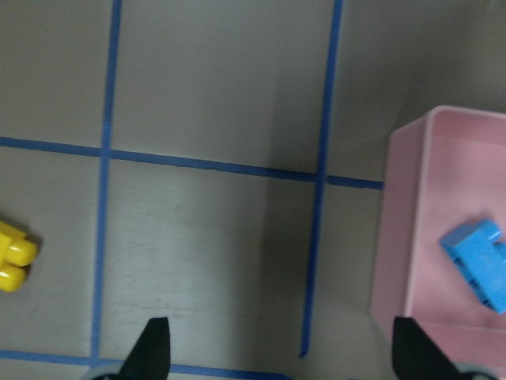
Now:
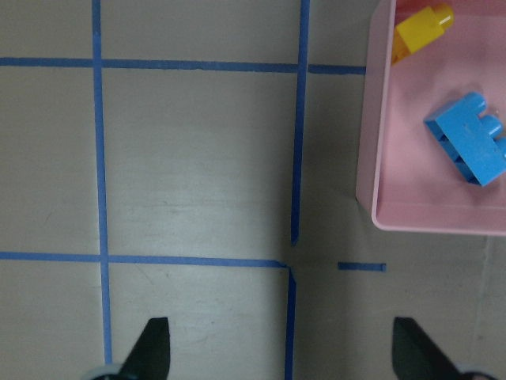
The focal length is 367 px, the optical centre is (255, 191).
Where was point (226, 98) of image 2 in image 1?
[241, 202]
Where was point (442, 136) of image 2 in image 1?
[457, 258]
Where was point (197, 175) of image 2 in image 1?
[203, 278]
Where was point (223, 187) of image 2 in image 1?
[230, 293]
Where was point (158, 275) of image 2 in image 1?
out of view
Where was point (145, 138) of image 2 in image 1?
[152, 236]
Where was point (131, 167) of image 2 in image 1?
[133, 266]
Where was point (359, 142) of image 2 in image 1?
[374, 257]
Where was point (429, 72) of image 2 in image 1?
[448, 193]
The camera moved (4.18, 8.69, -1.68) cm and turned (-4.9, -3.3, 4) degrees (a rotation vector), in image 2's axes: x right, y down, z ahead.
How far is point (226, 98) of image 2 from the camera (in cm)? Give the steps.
In image 1: (241, 202)
Lens distortion: small
Without the rotation = (241, 202) rotated by (4.9, 3.3, -4) degrees = (262, 171)
Shift in y = 171 - 98 = 73 px
Pixels from centre = 171 - 191 = -20 px
Depth = (focal length * move down - pixels from centre * move ahead) / shift = (367 * 8.69 - (-20) * (-1.68)) / 73 = (3189.23 - 33.6) / 73 = 3155.63 / 73 = 43.2 cm
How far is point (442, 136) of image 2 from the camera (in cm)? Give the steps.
In image 1: (457, 258)
Lens distortion: small
Without the rotation = (457, 258) rotated by (4.9, 3.3, -4) degrees = (486, 212)
Shift in y = 212 - 136 = 76 px
Pixels from centre = 212 - 191 = 21 px
Depth = (focal length * move down - pixels from centre * move ahead) / shift = (367 * 8.69 - 21 * (-1.68)) / 76 = (3189.23 - (-35.28)) / 76 = 3224.51 / 76 = 42.4 cm
